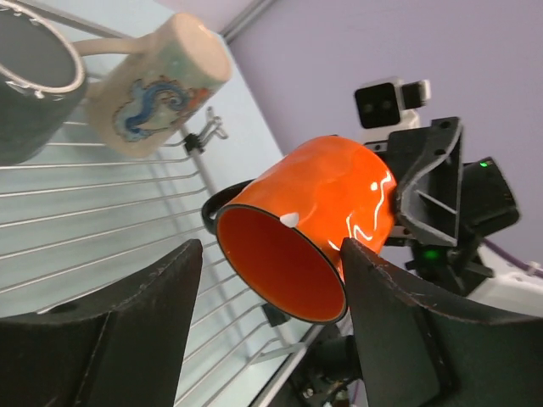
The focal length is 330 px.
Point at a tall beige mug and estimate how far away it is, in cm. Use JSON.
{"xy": [176, 67], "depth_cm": 29.4}
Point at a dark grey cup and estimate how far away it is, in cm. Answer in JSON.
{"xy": [42, 69], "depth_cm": 22.4}
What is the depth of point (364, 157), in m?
0.191
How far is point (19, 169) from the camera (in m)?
0.308
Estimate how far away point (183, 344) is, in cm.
12.1
